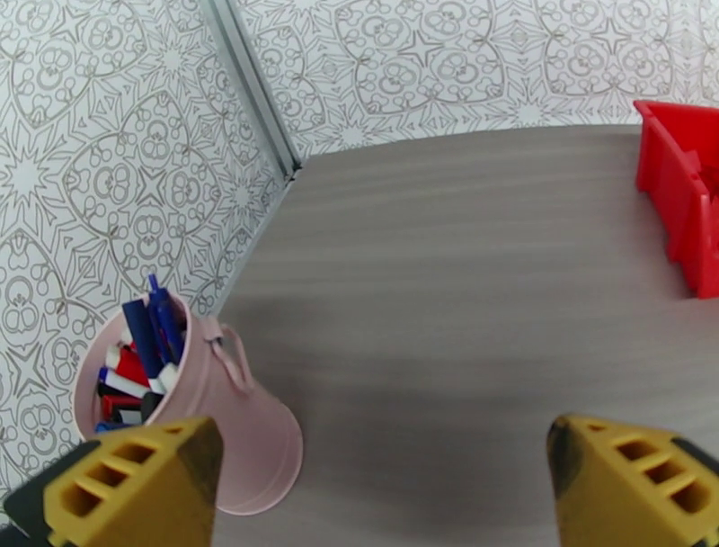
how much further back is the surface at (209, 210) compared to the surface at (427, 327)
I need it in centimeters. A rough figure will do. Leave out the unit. 17
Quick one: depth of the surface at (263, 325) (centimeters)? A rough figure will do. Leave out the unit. 30
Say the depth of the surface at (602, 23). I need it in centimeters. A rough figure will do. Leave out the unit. 31
